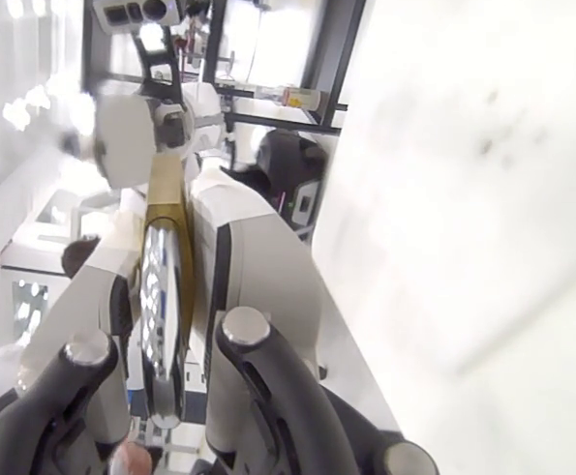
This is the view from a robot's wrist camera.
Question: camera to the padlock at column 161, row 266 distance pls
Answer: The distance from the camera to the padlock at column 161, row 266 comes out to 9.8 centimetres.

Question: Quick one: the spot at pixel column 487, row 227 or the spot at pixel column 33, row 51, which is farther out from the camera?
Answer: Of the spot at pixel column 33, row 51 and the spot at pixel column 487, row 227, the more distant from the viewpoint is the spot at pixel column 33, row 51.

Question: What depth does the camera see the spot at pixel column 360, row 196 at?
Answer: The spot at pixel column 360, row 196 lies at roughly 53.9 centimetres from the camera.

